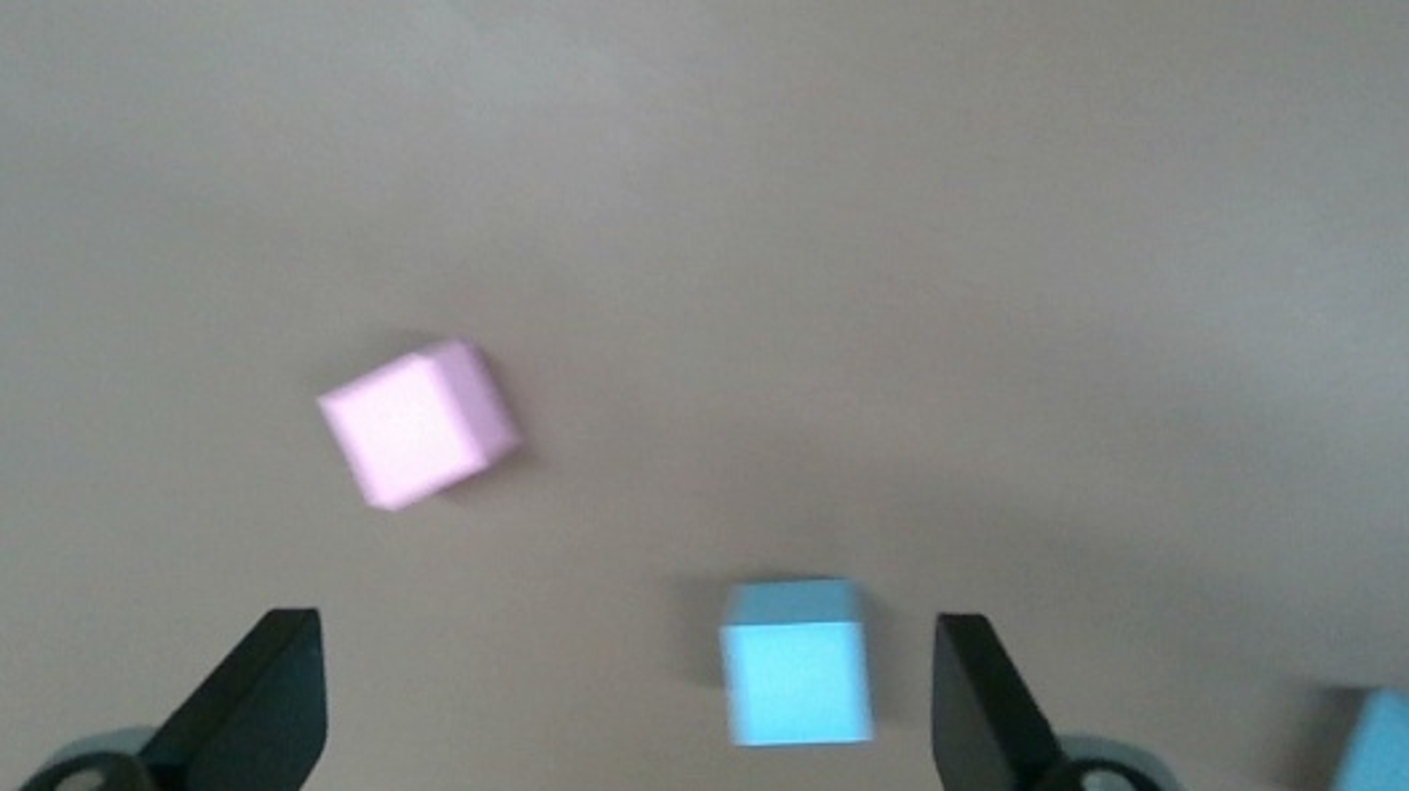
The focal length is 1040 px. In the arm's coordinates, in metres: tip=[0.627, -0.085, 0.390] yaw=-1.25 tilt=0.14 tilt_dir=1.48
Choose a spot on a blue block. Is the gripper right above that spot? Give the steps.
Blue block: at (795, 631)
Going straight down, the gripper lands at: (767, 371)
Offset right in the picture ~ 0.014 m
Offset up in the picture ~ -0.120 m
Picture right, in the arm's axes = (cos(yaw), sin(yaw)) = (cos(-1.25), sin(-1.25)) = (0.315, -0.949)
Picture up, in the arm's axes = (-sin(yaw), cos(yaw)) = (0.949, 0.315)
Move = offset right * picture right + offset up * picture up = 0.014 * (0.315, -0.949) + (-0.120) * (0.949, 0.315) = (-0.109, -0.051) m
Target = tip + move = (0.627, -0.085) + (-0.109, -0.051) = (0.518, -0.136) m
Length of the move = sqrt((-0.109)**2 + (-0.051)**2) = 0.120 m
Lined up (within 0.02 m)? 0.120 >= 0.02, so no
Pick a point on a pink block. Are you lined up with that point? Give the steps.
Pink block: at (421, 423)
Going straight down, the gripper lands at: (767, 371)
Offset right in the picture ~ -0.170 m
Offset up in the picture ~ -0.017 m
Picture right, in the arm's axes = (cos(yaw), sin(yaw)) = (cos(-1.25), sin(-1.25)) = (0.315, -0.949)
Picture up, in the arm's axes = (-sin(yaw), cos(yaw)) = (0.949, 0.315)
Move = offset right * picture right + offset up * picture up = -0.170 * (0.315, -0.949) + (-0.017) * (0.949, 0.315) = (-0.070, 0.156) m
Target = tip + move = (0.627, -0.085) + (-0.070, 0.156) = (0.557, 0.071) m
Length of the move = sqrt((-0.070)**2 + 0.156**2) = 0.171 m
Lined up (within 0.02 m)? 0.171 >= 0.02, so no
